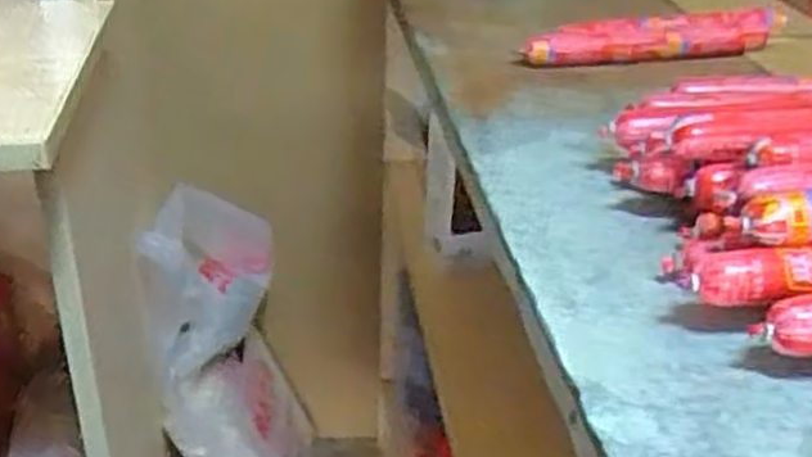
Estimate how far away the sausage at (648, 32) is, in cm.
60.7
